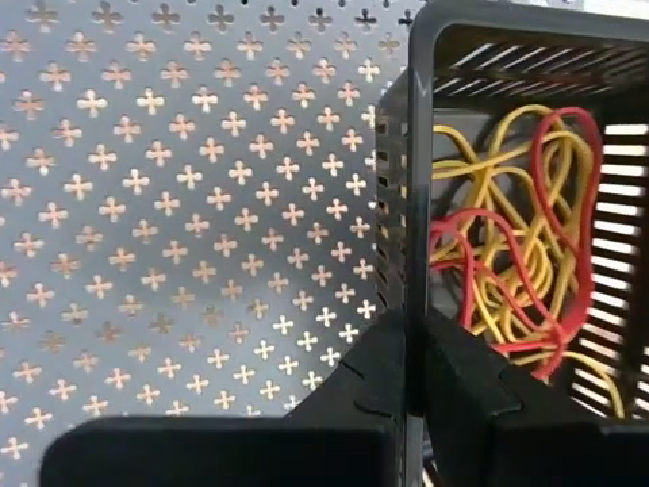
Q: Depth reading at the spot at pixel 281,141?
A: 11.0 inches
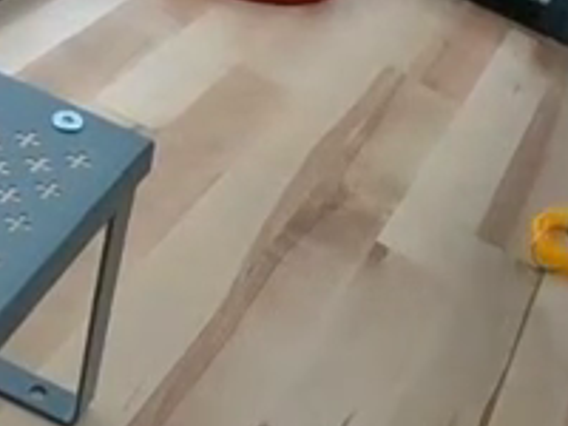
Q: Depth reading at the spot at pixel 24,15?
A: 22.1 inches
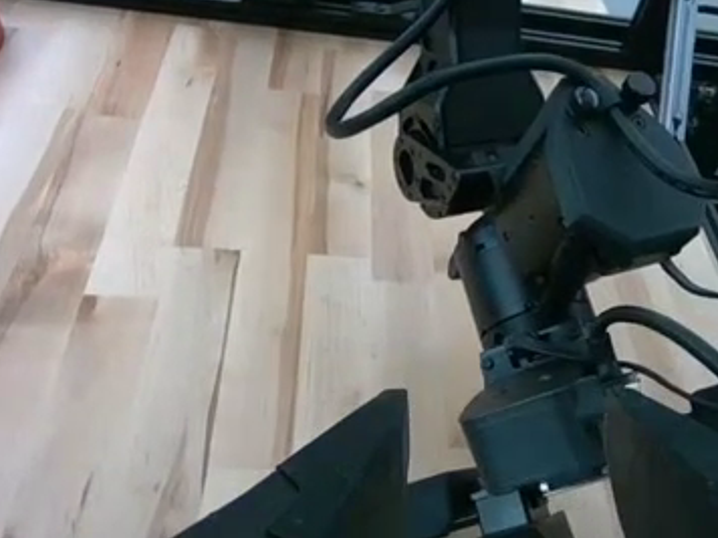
Q: Depth reading at the spot at pixel 188,140?
A: 20.5 inches
